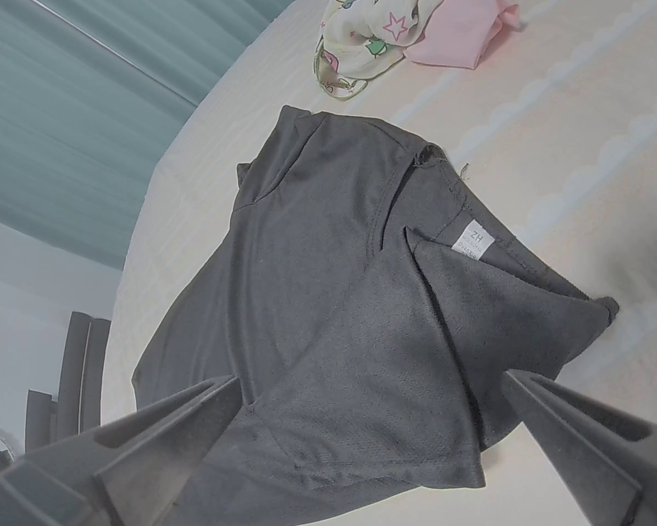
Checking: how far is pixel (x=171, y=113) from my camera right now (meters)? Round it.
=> Roughly 1.37 meters.
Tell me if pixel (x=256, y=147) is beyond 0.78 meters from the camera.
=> No.
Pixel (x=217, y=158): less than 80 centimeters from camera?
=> Yes.
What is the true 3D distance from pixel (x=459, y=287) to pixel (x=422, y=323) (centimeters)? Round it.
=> I get 3 centimeters.
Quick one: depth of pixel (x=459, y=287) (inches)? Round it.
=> Roughly 6 inches from the viewpoint.
